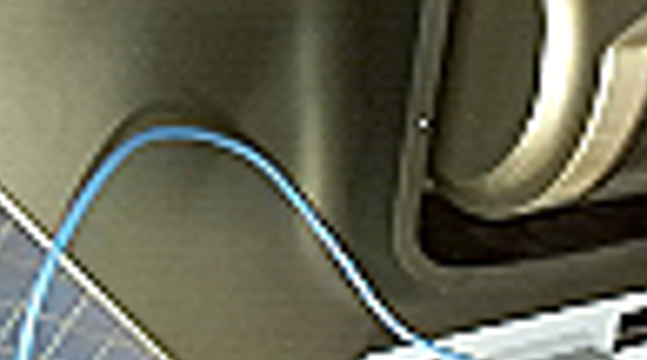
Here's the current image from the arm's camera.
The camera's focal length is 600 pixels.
viewer distance to the point at (470, 50): 21.2 centimeters
nearer the camera, the point at (230, 170) or the point at (76, 350): The point at (230, 170)
distance camera to the point at (283, 70): 23.3 centimeters
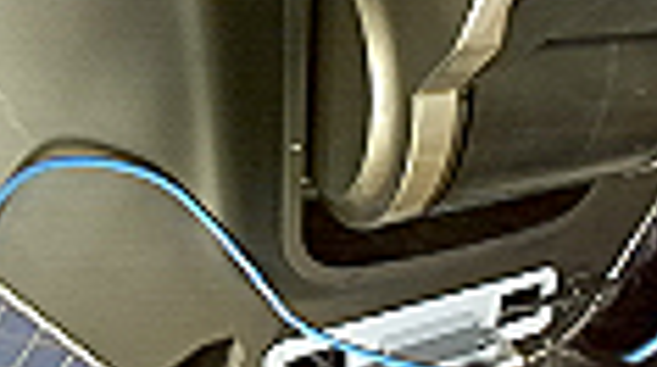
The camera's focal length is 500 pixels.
viewer distance to the point at (626, 47): 18.9 centimeters
nearer the camera, the point at (570, 280) or the point at (119, 63): The point at (119, 63)
distance camera to the point at (331, 41): 18.7 centimeters
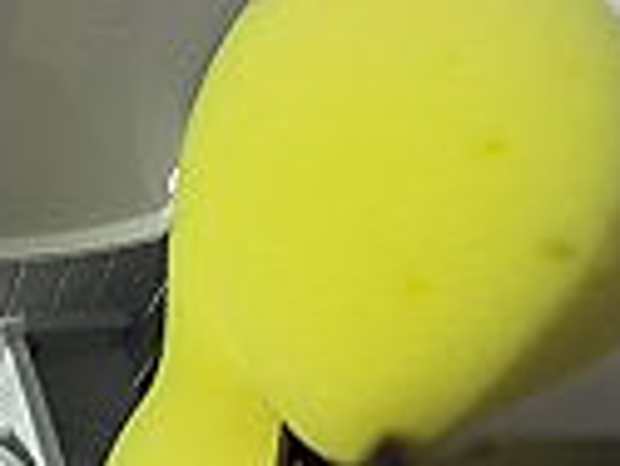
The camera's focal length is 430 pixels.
viewer distance to the point at (171, 156): 31.5 centimeters
nearer the camera, the point at (116, 161) or the point at (156, 32): The point at (156, 32)
distance camera to the point at (166, 126): 29.6 centimeters
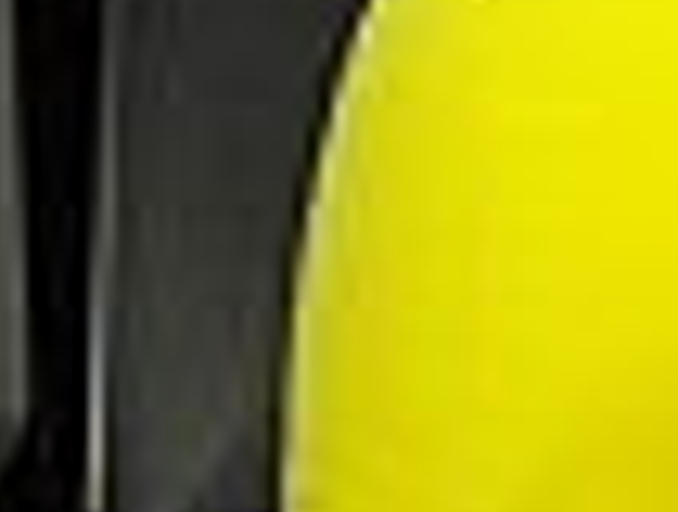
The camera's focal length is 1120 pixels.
viewer distance to the point at (44, 454): 42.5 centimeters
distance camera to the point at (95, 403): 44.0 centimeters
